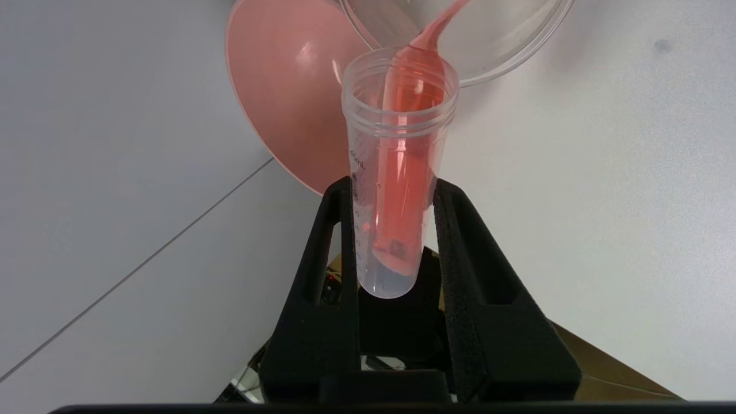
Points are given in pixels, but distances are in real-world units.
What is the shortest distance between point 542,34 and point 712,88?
0.13 metres

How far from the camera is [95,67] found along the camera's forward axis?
0.789 ft

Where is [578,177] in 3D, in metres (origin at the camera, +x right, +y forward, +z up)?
(0.139, 0.239, 0.017)

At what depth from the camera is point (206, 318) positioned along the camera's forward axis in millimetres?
495

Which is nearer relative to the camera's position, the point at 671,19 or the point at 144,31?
the point at 671,19

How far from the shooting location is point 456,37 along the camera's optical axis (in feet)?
0.75

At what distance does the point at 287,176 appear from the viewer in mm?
510

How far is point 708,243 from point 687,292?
4.8 centimetres

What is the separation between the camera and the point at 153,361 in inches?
17.20

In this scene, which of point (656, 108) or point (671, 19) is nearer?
point (671, 19)

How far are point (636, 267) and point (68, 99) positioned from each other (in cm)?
39.8

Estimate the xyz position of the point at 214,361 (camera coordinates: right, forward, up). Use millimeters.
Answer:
(-232, 568, -243)

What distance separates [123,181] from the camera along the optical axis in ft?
0.98

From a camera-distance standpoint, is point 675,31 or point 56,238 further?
point 56,238

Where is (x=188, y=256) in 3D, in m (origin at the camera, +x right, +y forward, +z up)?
(-0.195, 0.409, -0.058)

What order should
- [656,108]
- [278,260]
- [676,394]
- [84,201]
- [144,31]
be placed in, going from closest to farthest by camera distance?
[656,108] → [144,31] → [84,201] → [676,394] → [278,260]

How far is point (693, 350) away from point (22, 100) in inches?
19.03

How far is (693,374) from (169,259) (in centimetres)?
47.9

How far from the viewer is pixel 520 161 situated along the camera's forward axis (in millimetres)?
256

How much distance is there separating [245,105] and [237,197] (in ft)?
0.62

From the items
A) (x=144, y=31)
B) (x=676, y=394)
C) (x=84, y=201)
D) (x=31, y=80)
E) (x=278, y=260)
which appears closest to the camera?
(x=31, y=80)

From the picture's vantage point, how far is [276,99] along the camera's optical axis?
28.2 cm

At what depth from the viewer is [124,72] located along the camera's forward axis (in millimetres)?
258
